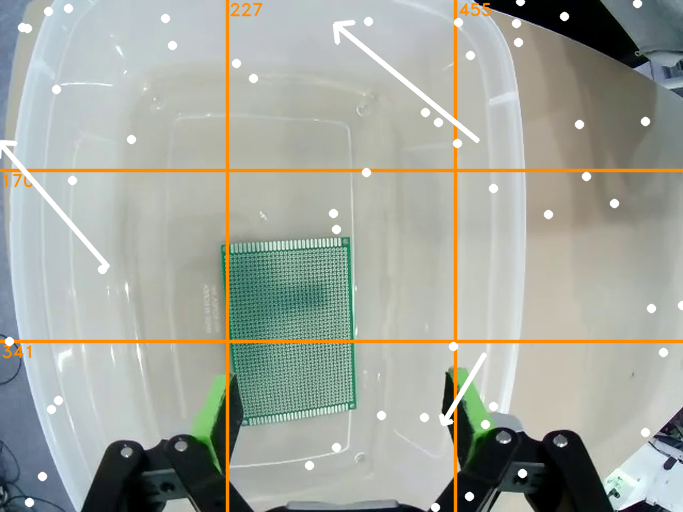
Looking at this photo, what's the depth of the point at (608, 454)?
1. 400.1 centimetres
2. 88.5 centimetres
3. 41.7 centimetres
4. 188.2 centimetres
3
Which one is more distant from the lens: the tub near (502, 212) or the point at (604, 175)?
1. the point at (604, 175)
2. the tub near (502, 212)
1
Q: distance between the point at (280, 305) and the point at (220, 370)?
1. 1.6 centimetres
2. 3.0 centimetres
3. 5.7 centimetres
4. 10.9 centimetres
3
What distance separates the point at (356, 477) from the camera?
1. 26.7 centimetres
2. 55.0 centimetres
1
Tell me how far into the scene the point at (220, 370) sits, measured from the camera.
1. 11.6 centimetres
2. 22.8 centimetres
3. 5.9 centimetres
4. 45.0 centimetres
2
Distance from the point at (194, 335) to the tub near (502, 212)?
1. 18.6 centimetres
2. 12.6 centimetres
1
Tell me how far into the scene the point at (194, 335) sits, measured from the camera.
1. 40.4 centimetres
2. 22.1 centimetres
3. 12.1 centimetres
2
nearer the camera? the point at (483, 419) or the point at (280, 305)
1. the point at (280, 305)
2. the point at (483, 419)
2
